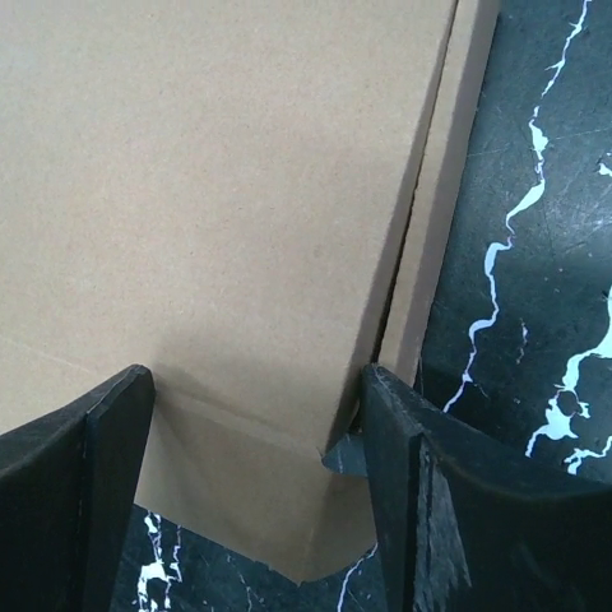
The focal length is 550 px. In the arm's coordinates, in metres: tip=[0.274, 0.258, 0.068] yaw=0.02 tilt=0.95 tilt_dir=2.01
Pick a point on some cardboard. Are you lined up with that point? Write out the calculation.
Cardboard: pixel (188, 179)
Going straight down, the gripper lands at: (252, 377)
Offset right in the picture ≈ -0.023 m
Offset up in the picture ≈ 0.055 m
Picture right, in the arm's axes = (cos(yaw), sin(yaw)) = (cos(0.02), sin(0.02)) = (1.000, 0.020)
Picture up, in the arm's axes = (-sin(yaw), cos(yaw)) = (-0.020, 1.000)
Move = offset right * picture right + offset up * picture up = -0.023 * (1.000, 0.020) + 0.055 * (-0.020, 1.000) = (-0.024, 0.055) m
Goal = tip + move = (0.274, 0.258) + (-0.024, 0.055) = (0.250, 0.313) m
Length of the move = sqrt((-0.024)^2 + 0.055^2) = 0.060 m
Lined up (within 0.02 m)? 0.060 >= 0.02, so no
